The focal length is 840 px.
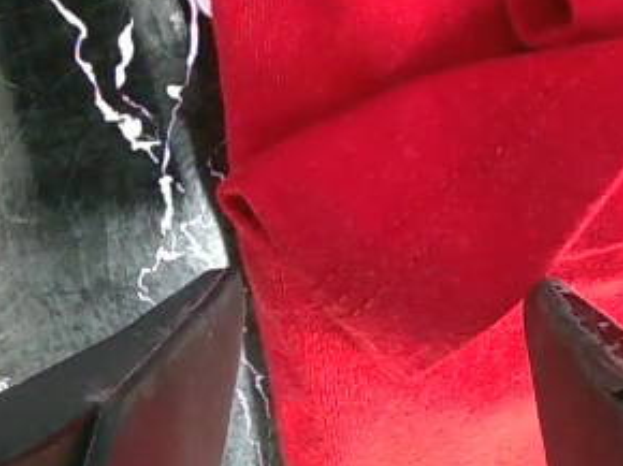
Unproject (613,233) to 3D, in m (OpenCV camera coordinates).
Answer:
(0.059, 0.000, 0.158)

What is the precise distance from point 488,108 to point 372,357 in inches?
1.93

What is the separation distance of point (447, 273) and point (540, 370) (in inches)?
0.91

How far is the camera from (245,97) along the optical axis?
0.151 metres

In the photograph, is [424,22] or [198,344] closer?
[198,344]

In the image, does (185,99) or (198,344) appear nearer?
(198,344)

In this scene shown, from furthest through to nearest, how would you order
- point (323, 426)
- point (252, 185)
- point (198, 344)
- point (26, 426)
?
1. point (323, 426)
2. point (252, 185)
3. point (198, 344)
4. point (26, 426)

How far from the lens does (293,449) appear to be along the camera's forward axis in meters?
0.182

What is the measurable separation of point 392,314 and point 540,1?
6.5 cm

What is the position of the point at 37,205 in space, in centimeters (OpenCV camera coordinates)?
(-5.1, -0.5, 16.1)

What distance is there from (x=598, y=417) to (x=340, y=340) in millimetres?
69

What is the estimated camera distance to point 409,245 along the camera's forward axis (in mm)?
144

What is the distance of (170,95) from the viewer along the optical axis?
0.521ft

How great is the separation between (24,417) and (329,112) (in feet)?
0.281

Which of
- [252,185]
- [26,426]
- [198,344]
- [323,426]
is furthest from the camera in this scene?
[323,426]

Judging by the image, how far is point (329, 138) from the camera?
0.149 meters

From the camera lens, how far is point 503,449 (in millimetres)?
190

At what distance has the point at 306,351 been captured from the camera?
6.44 inches

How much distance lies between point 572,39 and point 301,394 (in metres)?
0.087

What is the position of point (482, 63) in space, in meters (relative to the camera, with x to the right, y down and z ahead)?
(0.031, -0.031, 0.150)

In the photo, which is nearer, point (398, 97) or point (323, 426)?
point (398, 97)

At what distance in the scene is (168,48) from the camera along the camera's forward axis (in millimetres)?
155

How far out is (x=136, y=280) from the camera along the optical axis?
0.572 feet
